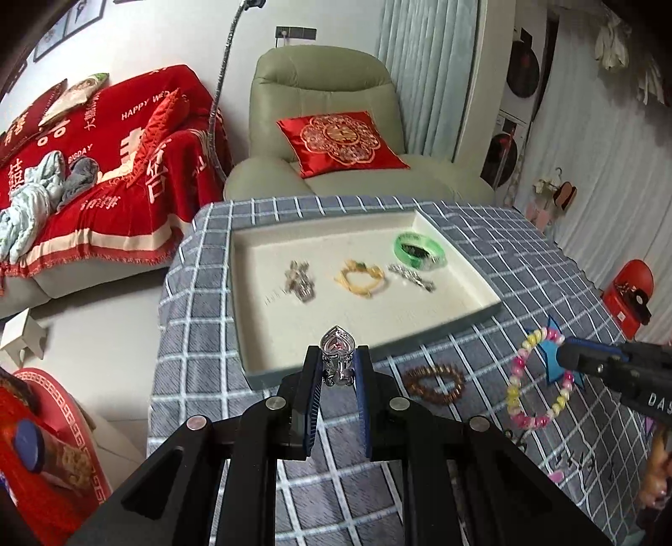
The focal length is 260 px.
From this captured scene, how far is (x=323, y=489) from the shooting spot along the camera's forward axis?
0.488ft

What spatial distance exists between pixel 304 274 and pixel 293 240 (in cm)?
7.6

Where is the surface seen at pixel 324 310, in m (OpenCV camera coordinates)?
(-0.016, 0.024, 0.269)

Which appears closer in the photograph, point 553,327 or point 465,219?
point 553,327

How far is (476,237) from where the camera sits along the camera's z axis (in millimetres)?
421

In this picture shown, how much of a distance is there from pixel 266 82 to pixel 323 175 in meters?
0.622

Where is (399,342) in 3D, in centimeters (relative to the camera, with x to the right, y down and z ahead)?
(5.3, 4.9, 22.1)

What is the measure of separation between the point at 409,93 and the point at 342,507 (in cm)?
158.9

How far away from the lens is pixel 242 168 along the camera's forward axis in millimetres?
717

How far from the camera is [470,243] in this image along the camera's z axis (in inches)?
16.00

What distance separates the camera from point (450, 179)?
34.07 inches

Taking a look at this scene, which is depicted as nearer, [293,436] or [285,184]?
[293,436]

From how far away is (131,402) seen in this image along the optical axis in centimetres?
61.9

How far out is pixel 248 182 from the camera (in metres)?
0.643

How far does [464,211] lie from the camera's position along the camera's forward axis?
50.6cm

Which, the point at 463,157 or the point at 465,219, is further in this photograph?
the point at 463,157

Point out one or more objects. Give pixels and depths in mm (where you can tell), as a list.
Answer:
- brown bracelet [434,382]
- tray [251,328]: 244 mm
- green bangle [418,249]
- silver heart ring [337,357]

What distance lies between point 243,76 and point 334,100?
2.053ft
